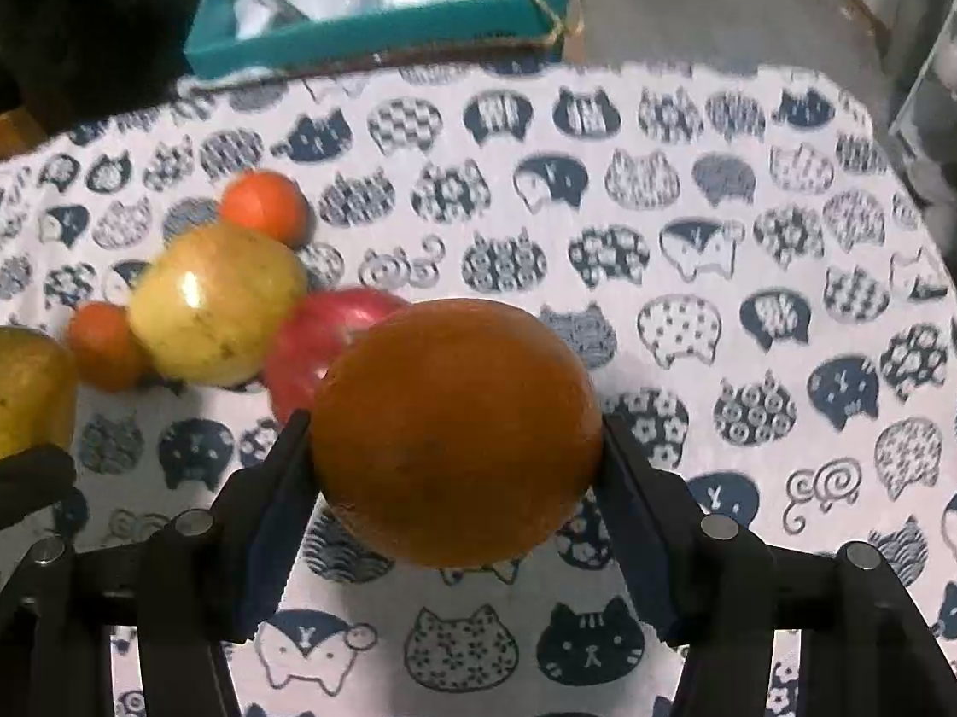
Query: From the camera's perspective, is 'to the left of the large orange near (457, 425)' a wrong description of where the yellow fruit near (210, 306) is?
Result: No.
Query: Of the right or left border of the picture, which does the red apple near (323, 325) sit away from?
Result: Right.
Query: Scanning the image left to right, which of the yellow fruit near (210, 306) or the large orange near (457, 425) would the arm reach last?
Result: The large orange.
Query: With the gripper at the image centre, which of its sides is less likely to bump the red apple, right or left?
Result: Right.
